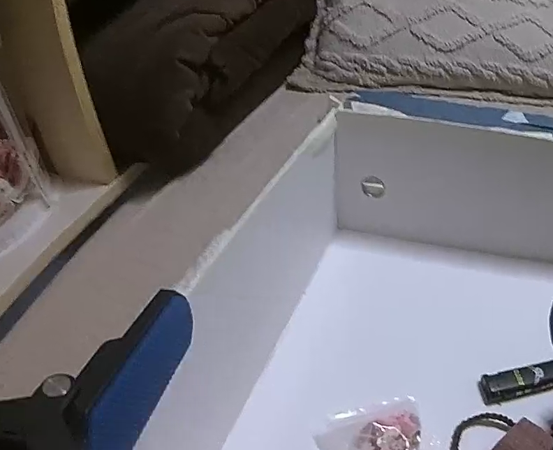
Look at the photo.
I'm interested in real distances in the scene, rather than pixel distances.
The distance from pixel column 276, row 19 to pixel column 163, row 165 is 11 inches.
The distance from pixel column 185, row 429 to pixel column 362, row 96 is 20 inches.
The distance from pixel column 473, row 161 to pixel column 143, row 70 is 14 inches.
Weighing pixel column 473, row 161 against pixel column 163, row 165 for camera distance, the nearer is pixel column 473, row 161.
